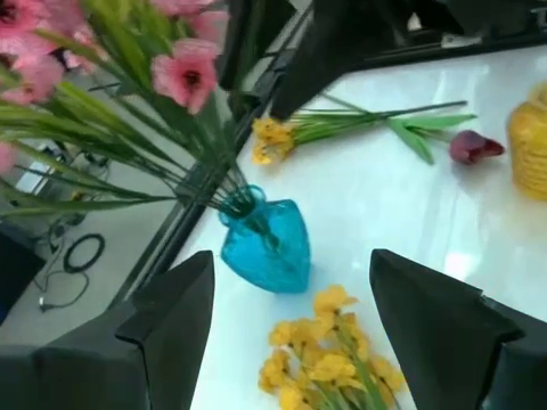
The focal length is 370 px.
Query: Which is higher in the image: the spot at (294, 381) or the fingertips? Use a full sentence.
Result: The fingertips are higher in the image.
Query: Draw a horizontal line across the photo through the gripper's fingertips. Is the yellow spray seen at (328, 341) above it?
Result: No.
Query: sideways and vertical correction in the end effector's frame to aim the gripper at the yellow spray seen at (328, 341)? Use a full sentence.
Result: The sideways and vertical offset from the gripper's axis to the yellow spray seen at (328, 341) is 4.7 cm to the right and 14.6 cm down.
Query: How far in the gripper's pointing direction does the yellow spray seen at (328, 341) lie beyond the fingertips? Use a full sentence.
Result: The approach depth from the fingertips to the yellow spray seen at (328, 341) is about 14.7 cm.
